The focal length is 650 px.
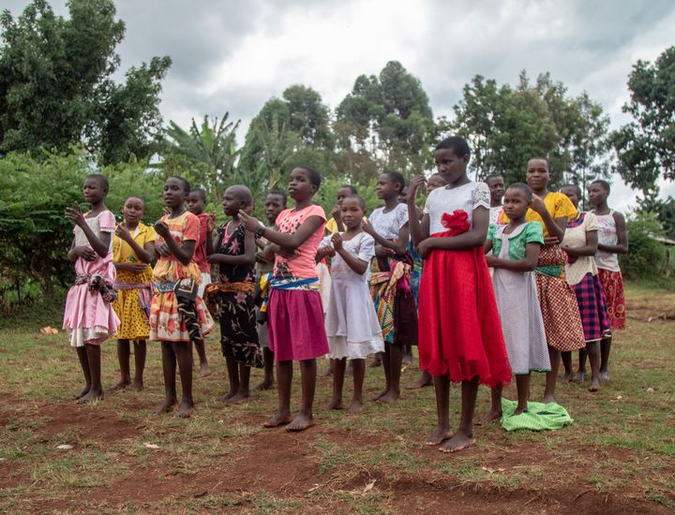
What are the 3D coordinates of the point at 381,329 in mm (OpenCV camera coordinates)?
(364, 599, 5402)

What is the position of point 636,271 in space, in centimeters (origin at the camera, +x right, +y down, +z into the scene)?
(1002, 46, 2170)

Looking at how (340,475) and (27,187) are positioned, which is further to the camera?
(27,187)

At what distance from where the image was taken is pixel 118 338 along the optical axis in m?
6.10

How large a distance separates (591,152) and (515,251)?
1375 inches

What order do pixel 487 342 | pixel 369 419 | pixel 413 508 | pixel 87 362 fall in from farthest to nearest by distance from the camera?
1. pixel 87 362
2. pixel 369 419
3. pixel 487 342
4. pixel 413 508

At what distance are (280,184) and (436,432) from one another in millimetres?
20817

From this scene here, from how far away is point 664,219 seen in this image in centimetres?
2825

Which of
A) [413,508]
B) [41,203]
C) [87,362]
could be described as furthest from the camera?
[41,203]

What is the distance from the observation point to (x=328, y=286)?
24.3 feet

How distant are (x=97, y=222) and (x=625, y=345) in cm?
699

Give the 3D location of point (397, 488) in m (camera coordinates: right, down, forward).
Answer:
(0.32, 1.23, 3.44)

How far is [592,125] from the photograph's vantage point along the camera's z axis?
36375 mm

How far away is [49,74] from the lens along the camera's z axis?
20.2m

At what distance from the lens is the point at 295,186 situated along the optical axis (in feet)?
15.5

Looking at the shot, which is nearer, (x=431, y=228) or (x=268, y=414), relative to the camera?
(x=431, y=228)

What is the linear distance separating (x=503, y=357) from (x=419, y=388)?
218cm

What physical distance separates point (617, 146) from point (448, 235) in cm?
2662

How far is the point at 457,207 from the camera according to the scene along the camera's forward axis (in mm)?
4059

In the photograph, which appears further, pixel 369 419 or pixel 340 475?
pixel 369 419

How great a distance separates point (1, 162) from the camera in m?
9.66

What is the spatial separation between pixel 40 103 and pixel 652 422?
20.2m

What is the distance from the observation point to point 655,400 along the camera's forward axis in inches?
209
